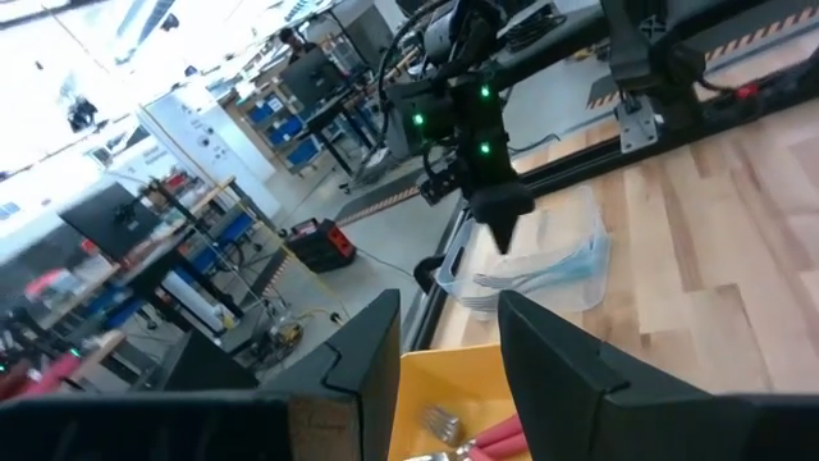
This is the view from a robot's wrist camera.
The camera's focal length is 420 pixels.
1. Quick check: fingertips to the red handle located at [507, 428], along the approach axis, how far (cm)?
20.4 cm.
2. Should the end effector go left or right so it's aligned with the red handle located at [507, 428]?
Right.
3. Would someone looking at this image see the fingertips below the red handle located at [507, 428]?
No.
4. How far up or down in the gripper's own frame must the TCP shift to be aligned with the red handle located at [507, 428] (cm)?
Down 24.6 cm.
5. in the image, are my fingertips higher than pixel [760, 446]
Yes.
